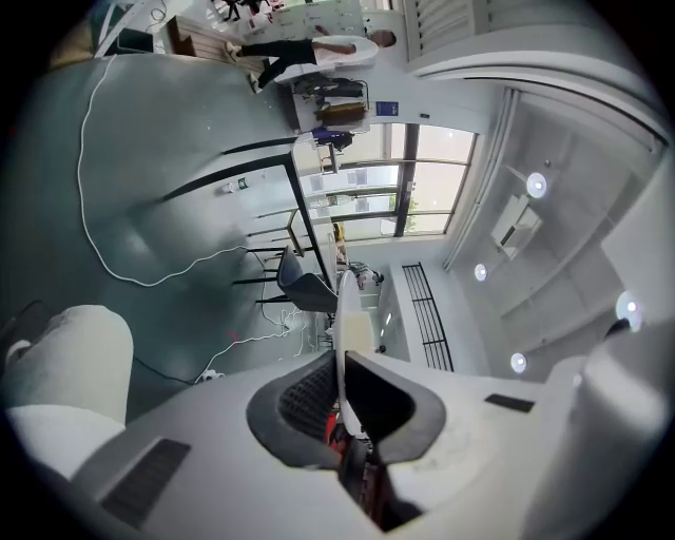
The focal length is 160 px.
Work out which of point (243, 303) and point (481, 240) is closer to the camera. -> Point (243, 303)
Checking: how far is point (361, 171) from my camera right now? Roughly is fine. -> 3.7 metres
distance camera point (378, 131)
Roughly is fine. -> 2.9 metres
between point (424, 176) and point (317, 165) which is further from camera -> Point (424, 176)
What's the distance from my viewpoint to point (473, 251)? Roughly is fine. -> 4.8 metres
